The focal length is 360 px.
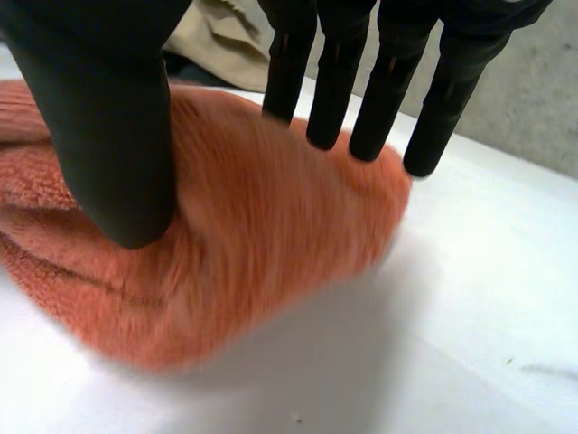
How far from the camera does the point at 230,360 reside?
17.8 centimetres

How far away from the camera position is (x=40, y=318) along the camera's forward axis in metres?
0.178

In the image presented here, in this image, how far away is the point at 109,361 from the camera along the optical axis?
16.7cm

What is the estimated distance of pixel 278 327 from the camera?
19.9 centimetres

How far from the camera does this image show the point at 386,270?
251 millimetres

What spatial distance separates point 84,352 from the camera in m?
0.168

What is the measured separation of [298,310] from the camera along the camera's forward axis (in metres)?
0.211
